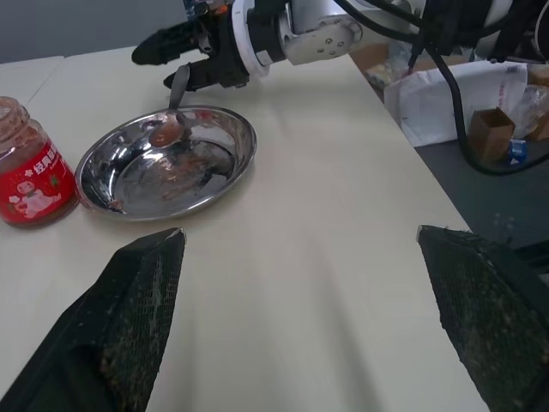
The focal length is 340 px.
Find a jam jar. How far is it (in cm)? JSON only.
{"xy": [32, 164], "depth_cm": 24.0}
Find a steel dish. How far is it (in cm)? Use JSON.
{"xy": [225, 158], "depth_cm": 28.7}
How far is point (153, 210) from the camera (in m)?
0.253
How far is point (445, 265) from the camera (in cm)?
8.2
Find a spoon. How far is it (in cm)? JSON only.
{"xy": [172, 103], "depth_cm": 34.5}
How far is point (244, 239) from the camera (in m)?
0.234
